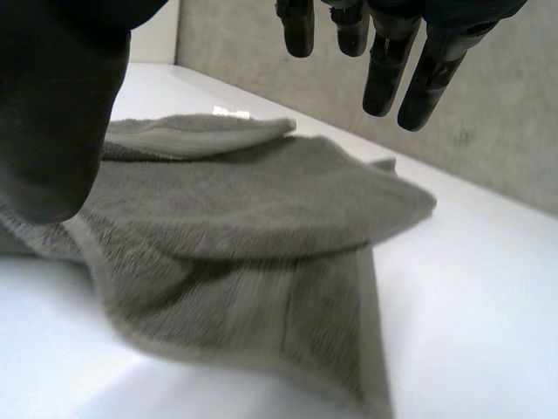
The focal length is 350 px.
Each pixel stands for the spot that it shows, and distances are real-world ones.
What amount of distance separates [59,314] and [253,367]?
123mm

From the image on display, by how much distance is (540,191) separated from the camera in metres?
0.587

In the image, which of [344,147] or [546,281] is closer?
[546,281]

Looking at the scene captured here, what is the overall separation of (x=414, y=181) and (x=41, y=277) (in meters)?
0.530

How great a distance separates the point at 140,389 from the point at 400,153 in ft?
2.127

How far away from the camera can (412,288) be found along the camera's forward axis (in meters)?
0.318

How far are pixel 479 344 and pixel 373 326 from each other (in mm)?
96

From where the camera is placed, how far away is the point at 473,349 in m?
0.270

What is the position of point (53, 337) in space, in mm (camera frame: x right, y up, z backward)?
(-129, -76, -197)

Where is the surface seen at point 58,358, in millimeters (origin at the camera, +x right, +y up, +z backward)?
(-120, -84, -188)

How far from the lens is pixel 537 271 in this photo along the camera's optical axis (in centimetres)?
40.3

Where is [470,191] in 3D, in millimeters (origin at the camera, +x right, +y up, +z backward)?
(339, 26, -596)

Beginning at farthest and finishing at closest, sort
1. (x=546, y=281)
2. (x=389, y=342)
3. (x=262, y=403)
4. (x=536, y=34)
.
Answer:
(x=536, y=34) → (x=546, y=281) → (x=389, y=342) → (x=262, y=403)

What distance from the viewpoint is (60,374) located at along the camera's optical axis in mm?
181

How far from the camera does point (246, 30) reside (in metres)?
0.832

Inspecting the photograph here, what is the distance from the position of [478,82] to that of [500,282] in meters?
0.395

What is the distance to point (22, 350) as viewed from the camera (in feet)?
0.612

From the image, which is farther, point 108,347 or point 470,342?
point 470,342

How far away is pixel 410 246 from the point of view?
1.251 feet

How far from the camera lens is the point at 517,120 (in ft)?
1.896

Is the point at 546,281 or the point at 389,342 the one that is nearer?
the point at 389,342

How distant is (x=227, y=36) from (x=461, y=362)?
864mm

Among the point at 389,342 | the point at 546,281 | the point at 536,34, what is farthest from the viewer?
the point at 536,34
